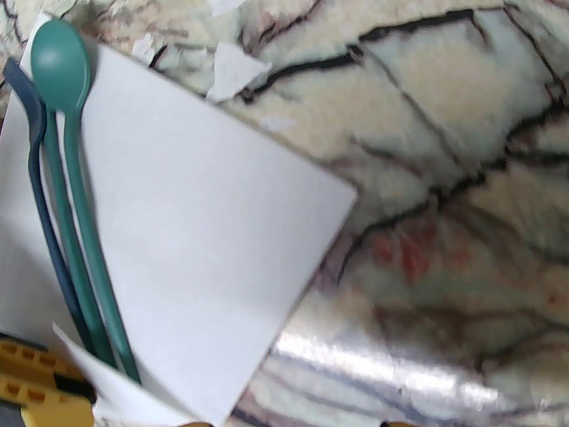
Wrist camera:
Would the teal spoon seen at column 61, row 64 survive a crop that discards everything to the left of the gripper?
no
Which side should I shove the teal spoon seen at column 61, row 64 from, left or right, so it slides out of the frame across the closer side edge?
right
